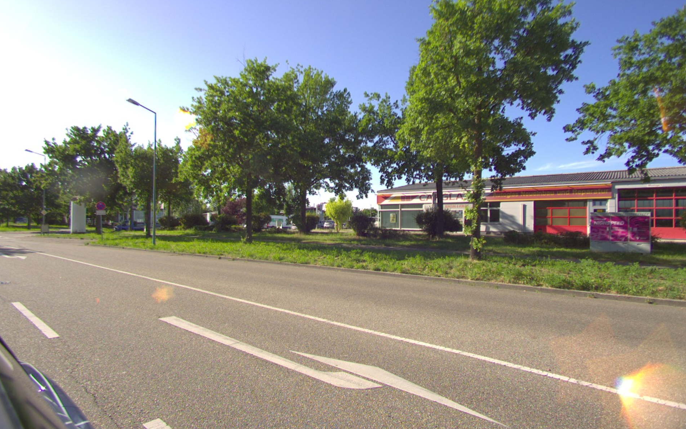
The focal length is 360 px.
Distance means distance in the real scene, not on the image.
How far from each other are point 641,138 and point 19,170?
76.4m

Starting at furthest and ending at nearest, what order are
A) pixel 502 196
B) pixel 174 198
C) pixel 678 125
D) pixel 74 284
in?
pixel 174 198
pixel 502 196
pixel 678 125
pixel 74 284

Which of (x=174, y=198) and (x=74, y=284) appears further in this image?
(x=174, y=198)

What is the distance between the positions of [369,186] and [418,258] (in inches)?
729

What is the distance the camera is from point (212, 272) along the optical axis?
454 inches

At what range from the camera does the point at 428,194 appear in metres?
33.9

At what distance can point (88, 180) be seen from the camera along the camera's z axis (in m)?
37.1

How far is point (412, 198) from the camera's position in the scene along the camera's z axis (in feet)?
114

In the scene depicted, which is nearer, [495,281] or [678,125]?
[495,281]

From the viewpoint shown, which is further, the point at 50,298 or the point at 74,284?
the point at 74,284

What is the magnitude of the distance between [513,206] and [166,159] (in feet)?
90.6

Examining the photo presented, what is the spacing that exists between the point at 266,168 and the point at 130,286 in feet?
29.0

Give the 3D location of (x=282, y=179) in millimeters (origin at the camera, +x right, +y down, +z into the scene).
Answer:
(-2934, -1661, 17438)

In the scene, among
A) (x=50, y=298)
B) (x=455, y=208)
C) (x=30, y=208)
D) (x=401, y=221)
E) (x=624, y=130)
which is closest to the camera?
(x=50, y=298)

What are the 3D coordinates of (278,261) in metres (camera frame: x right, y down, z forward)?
(-2.63, 1.85, 14.54)

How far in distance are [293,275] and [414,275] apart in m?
3.74

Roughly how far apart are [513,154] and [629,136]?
18.9 ft

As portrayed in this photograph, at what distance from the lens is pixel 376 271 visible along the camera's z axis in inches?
461

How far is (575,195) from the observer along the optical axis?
2680cm

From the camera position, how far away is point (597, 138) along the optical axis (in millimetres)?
16503

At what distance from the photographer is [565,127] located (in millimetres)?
17449

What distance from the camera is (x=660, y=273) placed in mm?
9898

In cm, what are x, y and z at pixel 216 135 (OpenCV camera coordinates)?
(-597, -360, 1682)
